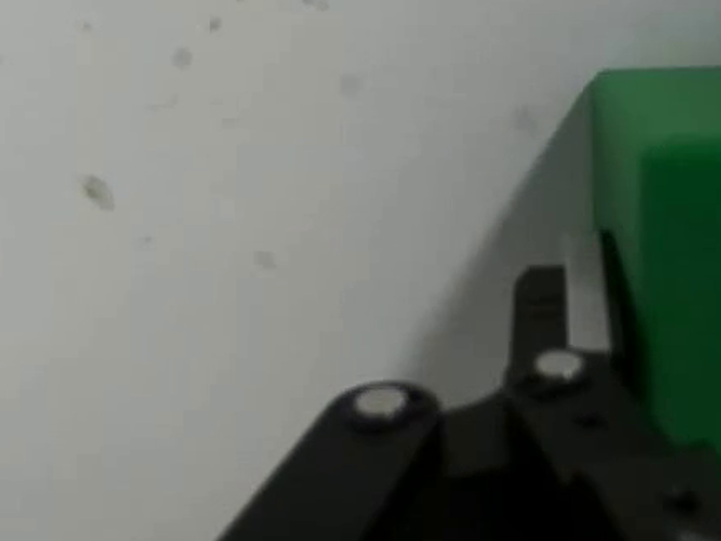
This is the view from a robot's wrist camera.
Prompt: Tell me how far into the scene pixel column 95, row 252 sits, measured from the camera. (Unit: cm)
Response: Approximately 18.4 cm

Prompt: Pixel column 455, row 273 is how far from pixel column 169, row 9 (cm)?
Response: Approximately 5.9 cm

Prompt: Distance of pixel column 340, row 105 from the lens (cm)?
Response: Approximately 17.5 cm

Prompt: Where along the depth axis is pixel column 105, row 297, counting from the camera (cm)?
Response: Approximately 18.7 cm

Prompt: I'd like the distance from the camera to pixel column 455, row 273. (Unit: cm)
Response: Approximately 18.4 cm

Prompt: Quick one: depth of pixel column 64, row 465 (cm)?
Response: Approximately 19.6 cm

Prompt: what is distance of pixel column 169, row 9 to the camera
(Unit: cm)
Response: Approximately 17.2 cm

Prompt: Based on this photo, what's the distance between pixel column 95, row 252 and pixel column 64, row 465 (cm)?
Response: Approximately 3.6 cm

